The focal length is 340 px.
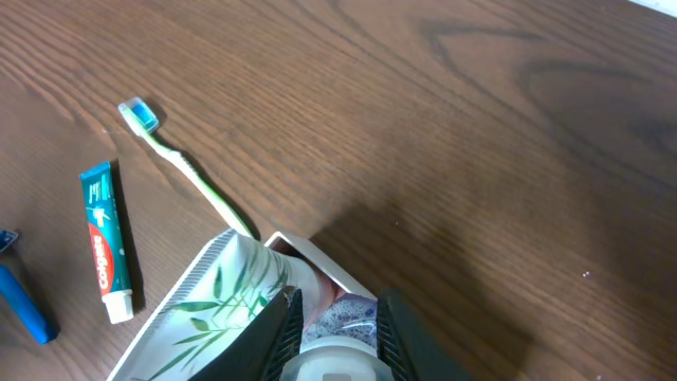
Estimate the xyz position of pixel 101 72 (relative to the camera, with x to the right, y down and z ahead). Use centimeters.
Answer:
(-24.3, -12.1, 35.3)

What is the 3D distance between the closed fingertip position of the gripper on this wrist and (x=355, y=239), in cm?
19.3

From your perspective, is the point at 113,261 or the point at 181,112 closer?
the point at 113,261

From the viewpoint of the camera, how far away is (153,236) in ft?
1.014

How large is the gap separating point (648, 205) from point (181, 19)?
45.4 centimetres

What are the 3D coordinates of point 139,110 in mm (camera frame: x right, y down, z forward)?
(-188, -75, 327)

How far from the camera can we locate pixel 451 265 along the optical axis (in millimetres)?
273

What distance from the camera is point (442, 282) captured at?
271mm

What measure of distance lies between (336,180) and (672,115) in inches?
10.86

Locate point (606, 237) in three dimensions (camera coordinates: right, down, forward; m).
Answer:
(0.210, 0.038, 0.263)

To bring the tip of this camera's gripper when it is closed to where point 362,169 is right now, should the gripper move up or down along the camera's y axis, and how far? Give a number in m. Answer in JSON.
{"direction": "up", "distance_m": 0.051}

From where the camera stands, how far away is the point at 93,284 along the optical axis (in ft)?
1.008

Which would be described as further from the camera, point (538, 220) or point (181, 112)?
point (181, 112)

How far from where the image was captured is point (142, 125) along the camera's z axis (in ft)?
1.056

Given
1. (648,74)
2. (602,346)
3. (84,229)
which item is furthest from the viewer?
(84,229)

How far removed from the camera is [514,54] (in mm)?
301

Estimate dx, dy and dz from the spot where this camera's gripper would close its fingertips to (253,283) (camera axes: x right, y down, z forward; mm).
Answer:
(-25, -6, 10)

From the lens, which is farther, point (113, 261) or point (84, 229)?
point (84, 229)

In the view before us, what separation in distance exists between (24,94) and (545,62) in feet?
1.690

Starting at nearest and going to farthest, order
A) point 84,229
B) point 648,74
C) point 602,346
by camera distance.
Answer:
point 602,346
point 648,74
point 84,229

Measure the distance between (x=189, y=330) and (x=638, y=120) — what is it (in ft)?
1.160

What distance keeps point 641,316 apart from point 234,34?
419 millimetres

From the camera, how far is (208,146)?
12.61 inches

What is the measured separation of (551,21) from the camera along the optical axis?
0.302 meters

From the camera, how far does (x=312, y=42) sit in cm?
32.8

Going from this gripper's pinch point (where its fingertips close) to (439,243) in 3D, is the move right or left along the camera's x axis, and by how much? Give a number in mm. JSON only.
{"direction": "right", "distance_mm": 84}

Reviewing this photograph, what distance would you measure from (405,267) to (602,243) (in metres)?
0.152
